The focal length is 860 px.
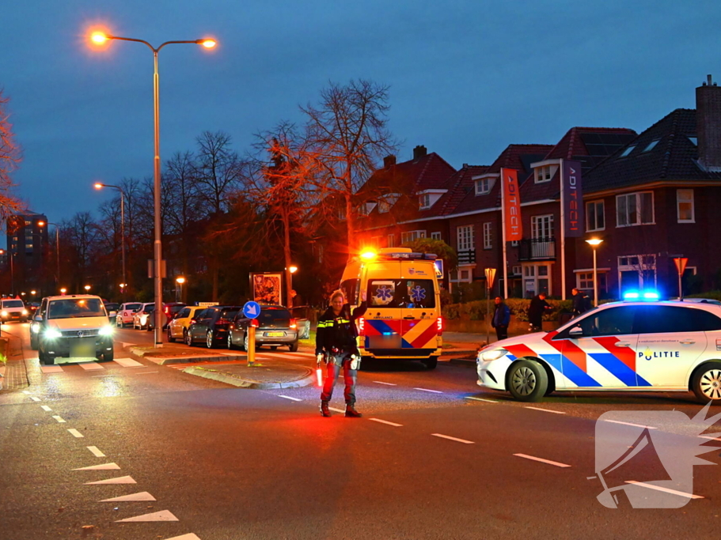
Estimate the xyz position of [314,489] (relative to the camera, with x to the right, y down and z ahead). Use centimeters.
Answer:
(-40, 194, 757)

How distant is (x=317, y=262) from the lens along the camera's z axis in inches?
2299

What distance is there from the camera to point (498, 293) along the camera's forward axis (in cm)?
4766

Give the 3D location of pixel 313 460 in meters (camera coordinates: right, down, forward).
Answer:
(-0.48, 1.98, 8.93)

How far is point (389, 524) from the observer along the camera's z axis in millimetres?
6357

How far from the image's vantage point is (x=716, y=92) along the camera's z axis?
38.3 metres

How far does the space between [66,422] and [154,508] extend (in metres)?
5.66

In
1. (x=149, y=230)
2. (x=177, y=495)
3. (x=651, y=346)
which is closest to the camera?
(x=177, y=495)

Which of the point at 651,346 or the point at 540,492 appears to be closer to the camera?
the point at 540,492

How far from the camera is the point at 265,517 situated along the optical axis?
667 cm

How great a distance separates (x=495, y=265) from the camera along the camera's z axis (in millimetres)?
49251

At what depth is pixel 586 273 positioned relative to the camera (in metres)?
41.8

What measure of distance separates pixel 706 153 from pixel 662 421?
30.4 metres

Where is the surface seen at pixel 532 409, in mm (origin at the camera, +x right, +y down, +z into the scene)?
(2526, 2049, 12618)

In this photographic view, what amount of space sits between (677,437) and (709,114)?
32025 mm

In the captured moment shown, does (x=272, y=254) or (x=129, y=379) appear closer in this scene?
(x=129, y=379)

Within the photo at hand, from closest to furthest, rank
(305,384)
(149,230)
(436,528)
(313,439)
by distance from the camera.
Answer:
(436,528), (313,439), (305,384), (149,230)

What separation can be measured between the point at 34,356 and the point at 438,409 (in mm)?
19090

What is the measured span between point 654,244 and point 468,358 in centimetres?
1853

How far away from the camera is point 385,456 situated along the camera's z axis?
29.6 ft

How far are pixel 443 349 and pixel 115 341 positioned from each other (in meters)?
14.9

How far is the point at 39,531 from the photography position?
647cm
